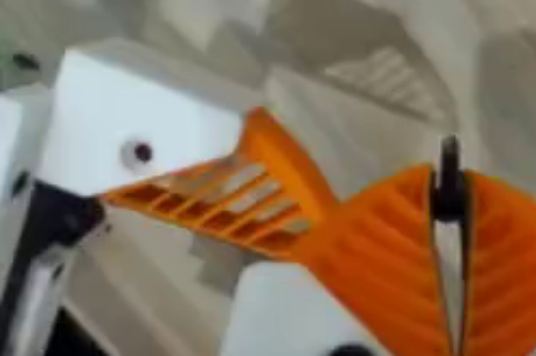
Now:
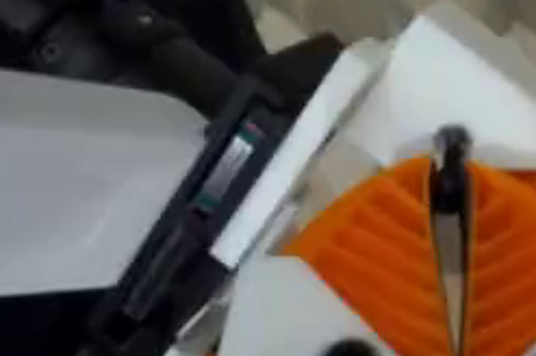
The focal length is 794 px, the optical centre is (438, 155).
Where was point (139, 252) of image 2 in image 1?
out of view
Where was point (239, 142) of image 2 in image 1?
out of view
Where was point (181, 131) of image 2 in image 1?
out of view
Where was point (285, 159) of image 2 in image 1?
out of view
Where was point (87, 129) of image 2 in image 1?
out of view
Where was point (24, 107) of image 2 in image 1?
out of view
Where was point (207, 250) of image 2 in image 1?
out of view
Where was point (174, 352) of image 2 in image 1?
out of view
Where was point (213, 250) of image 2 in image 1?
out of view
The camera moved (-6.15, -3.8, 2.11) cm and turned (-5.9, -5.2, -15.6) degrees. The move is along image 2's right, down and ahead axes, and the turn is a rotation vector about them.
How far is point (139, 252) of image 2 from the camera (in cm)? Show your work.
In image 1: out of view, so can't triangulate
Depth: about 21.2 cm
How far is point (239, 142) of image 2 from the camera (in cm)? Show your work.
In image 1: out of view, so can't triangulate
Depth: about 20.0 cm
